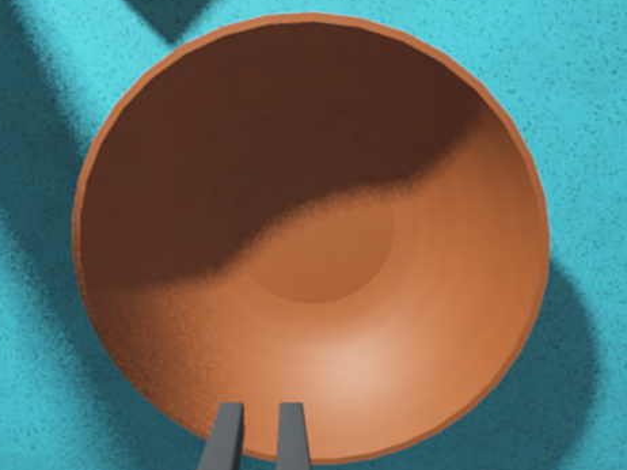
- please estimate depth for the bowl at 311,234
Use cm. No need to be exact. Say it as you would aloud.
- twenty-six centimetres
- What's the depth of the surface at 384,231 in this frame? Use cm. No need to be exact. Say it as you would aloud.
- twenty-six centimetres
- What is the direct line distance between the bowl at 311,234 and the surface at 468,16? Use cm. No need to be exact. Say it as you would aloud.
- twelve centimetres
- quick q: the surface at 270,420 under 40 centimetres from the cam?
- yes
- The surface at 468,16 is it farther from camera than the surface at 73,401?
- no
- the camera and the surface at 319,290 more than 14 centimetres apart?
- yes
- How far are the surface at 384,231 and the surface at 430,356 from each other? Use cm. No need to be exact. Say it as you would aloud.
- six centimetres
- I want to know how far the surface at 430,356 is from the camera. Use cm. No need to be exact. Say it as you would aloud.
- twenty-five centimetres
